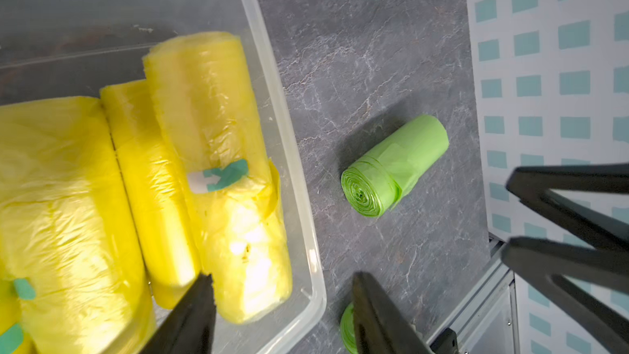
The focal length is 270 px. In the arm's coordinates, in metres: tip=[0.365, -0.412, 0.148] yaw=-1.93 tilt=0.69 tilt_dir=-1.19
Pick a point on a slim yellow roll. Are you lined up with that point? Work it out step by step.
Slim yellow roll: pixel (153, 176)
Going straight down, the gripper lands at: (231, 246)
Offset right in the picture ≈ -0.031 m
Offset up in the picture ≈ 0.030 m
Picture right, in the arm's axes = (cos(yaw), sin(yaw)) = (cos(-1.93), sin(-1.93)) = (-0.352, -0.936)
Picture up, in the arm's axes = (-sin(yaw), cos(yaw)) = (0.936, -0.352)
Move = offset right × picture right + offset up × picture up = -0.031 × (-0.352, -0.936) + 0.030 × (0.936, -0.352) = (0.039, 0.018) m
Goal = tip + move = (0.365, -0.412) + (0.039, 0.018) = (0.404, -0.394) m
Distance to move = √(0.039² + 0.018²) = 0.043 m
Lined up (within 0.02 m)? 0.043 ≥ 0.02, so no
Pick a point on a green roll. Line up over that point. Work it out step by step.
Green roll: pixel (382, 176)
Going straight down, the gripper lands at: (231, 246)
Offset right in the picture ≈ 0.163 m
Offset up in the picture ≈ 0.014 m
Picture right, in the arm's axes = (cos(yaw), sin(yaw)) = (cos(-1.93), sin(-1.93)) = (-0.352, -0.936)
Picture up, in the arm's axes = (-sin(yaw), cos(yaw)) = (0.936, -0.352)
Move = offset right × picture right + offset up × picture up = 0.163 × (-0.352, -0.936) + 0.014 × (0.936, -0.352) = (-0.044, -0.157) m
Goal = tip + move = (0.365, -0.412) + (-0.044, -0.157) = (0.321, -0.569) m
Distance to move = √((-0.044)² + (-0.157)²) = 0.163 m
Lined up already (within 0.02 m)? 0.163 ≥ 0.02, so no
